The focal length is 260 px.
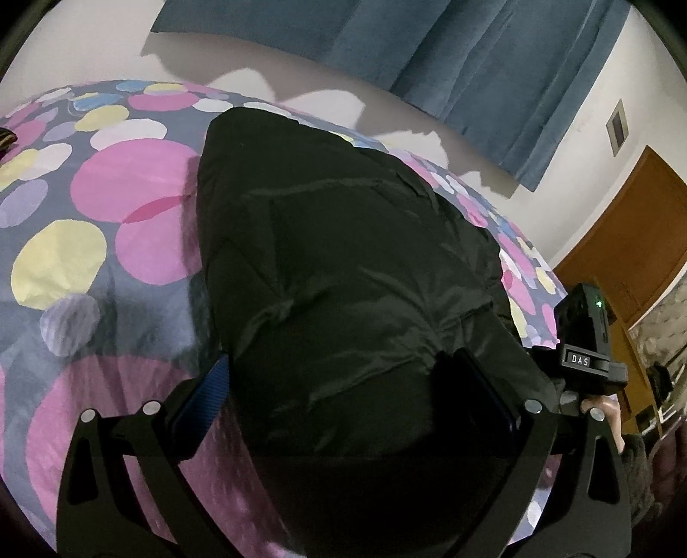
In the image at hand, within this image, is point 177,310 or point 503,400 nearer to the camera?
point 503,400

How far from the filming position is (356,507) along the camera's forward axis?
6.8 cm

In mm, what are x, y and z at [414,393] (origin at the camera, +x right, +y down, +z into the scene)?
(28, 45, 96)

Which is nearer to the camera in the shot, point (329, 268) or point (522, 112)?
point (329, 268)

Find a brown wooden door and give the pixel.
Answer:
(635,240)

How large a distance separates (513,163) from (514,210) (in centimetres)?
47.2

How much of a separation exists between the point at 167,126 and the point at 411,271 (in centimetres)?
40.1

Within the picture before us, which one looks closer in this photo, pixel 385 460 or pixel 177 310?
pixel 385 460

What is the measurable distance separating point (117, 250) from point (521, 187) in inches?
58.87

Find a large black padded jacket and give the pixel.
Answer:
(343, 257)

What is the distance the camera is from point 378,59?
50.8 centimetres

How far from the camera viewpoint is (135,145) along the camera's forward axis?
9.01 inches

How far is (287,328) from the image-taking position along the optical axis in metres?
0.11

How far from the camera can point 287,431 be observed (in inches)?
3.41

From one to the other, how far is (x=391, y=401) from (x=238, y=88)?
2.522 ft

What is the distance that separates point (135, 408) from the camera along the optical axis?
9.9 cm

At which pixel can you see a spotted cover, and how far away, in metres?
(128, 193), 0.188 metres

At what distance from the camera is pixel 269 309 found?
10.8 cm

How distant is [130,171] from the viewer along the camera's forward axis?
7.99 inches

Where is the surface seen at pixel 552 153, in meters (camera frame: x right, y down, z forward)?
(0.946, -0.573, 0.820)
